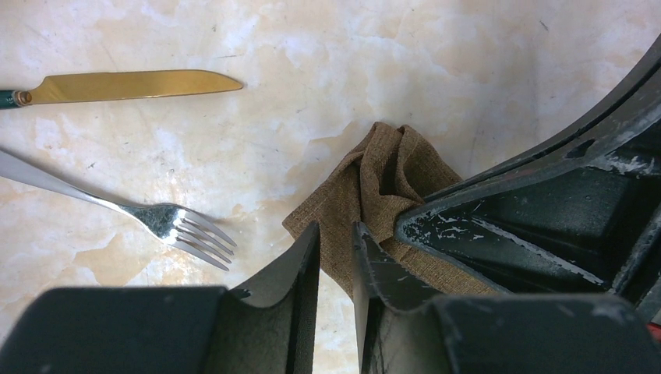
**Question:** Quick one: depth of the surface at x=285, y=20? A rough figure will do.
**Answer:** 18 centimetres

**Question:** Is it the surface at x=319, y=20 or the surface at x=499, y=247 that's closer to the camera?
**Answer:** the surface at x=499, y=247

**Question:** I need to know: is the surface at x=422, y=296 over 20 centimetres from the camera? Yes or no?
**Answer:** no

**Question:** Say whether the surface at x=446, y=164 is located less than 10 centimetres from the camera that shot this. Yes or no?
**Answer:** no

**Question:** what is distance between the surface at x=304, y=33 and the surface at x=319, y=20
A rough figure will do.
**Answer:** 1 centimetre

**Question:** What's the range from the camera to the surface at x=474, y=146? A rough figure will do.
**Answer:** 19 centimetres

